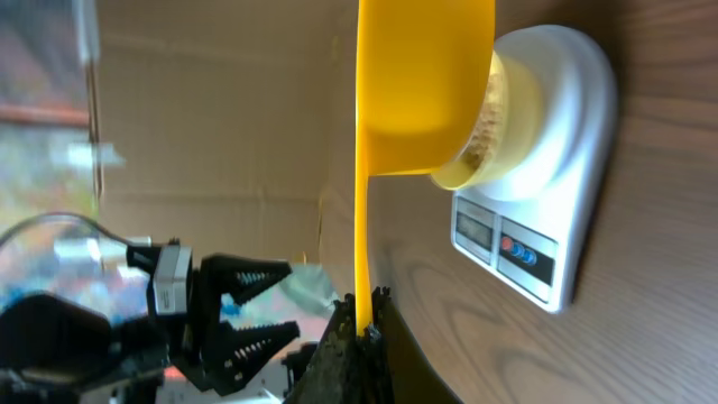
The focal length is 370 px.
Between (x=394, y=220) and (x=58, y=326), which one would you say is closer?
(x=58, y=326)

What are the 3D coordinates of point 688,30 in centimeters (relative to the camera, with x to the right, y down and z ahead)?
(19.8, -10.1, 21.5)

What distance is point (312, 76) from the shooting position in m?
1.010

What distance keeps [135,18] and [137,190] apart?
423mm

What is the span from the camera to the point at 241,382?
0.312 metres

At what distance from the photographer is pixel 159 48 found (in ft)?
2.914

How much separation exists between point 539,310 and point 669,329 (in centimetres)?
10.2

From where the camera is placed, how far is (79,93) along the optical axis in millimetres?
870

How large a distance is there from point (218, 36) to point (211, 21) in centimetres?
3.6

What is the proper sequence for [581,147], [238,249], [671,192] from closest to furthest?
1. [671,192]
2. [581,147]
3. [238,249]

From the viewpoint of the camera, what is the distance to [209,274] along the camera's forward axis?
1.171 ft

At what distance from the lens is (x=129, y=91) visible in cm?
89.4

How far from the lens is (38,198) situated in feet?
2.987

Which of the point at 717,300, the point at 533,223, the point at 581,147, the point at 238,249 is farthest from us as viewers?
the point at 238,249

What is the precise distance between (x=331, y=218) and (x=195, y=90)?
1.594ft

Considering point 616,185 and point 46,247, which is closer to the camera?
point 616,185

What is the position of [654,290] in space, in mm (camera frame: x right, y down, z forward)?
(190, 57, 229)

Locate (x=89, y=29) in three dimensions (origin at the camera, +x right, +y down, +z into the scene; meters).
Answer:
(-0.622, -0.397, 0.841)

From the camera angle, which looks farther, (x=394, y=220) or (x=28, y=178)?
(x=28, y=178)

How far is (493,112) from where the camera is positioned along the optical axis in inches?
9.95

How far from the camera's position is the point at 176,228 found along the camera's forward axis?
1015mm

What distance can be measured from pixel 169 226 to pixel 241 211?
0.196 m

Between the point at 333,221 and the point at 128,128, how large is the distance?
57.4cm
